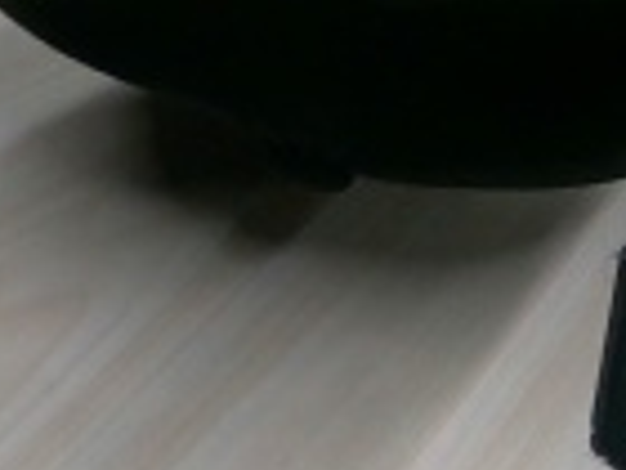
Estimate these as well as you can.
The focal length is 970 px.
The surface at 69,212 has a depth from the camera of 26.3cm.
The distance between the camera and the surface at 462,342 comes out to 25.7cm.
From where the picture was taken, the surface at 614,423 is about 10.1cm away.
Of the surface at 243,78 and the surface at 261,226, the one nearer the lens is the surface at 243,78.
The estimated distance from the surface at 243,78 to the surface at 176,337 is 7.2cm.
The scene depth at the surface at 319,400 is 23.3cm.
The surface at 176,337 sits 23.8cm from the camera.
